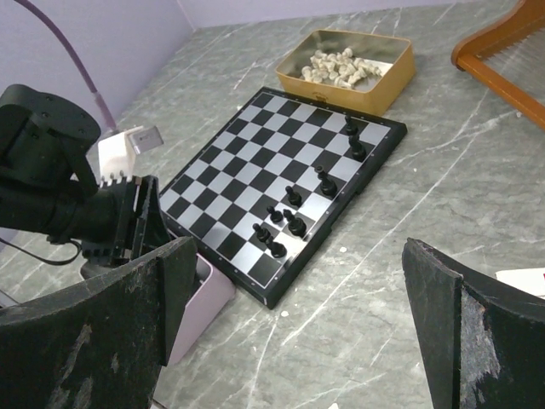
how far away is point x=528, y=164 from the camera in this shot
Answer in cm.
~37 cm
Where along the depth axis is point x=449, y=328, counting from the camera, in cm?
~10 cm
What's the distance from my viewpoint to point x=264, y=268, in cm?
~42 cm
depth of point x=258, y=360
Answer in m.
~0.38 m
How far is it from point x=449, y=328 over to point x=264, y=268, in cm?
~33 cm
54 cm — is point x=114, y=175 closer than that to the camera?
Yes
